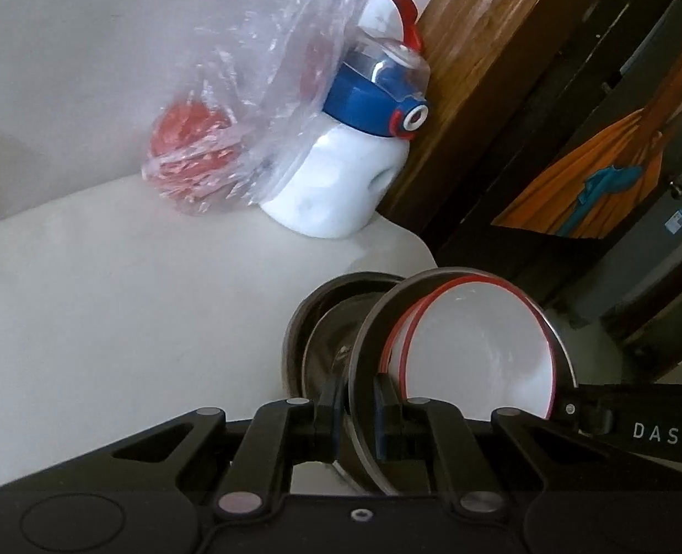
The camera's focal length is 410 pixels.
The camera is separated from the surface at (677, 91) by 55 cm.
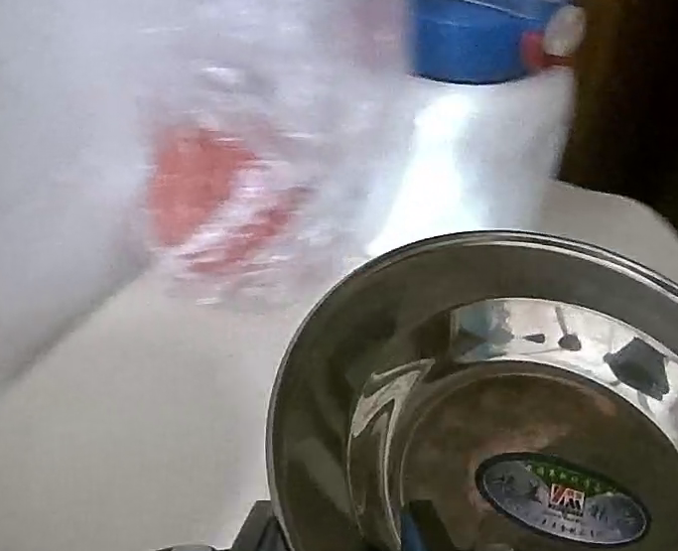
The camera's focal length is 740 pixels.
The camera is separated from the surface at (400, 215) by 32 cm.
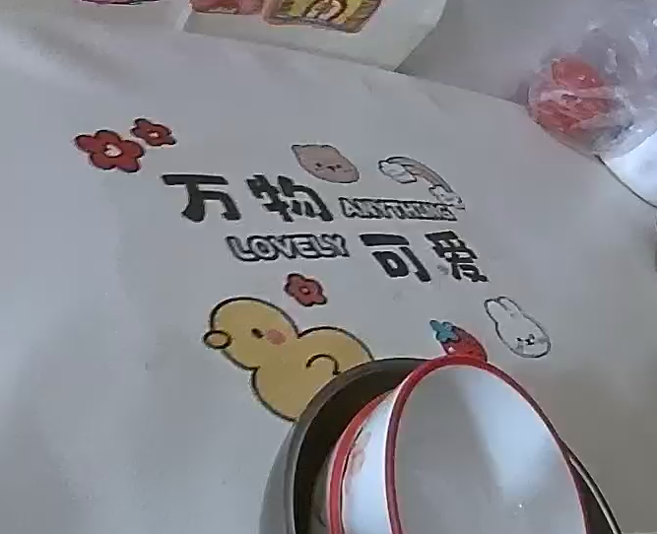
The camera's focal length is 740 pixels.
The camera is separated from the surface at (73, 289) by 25 cm.
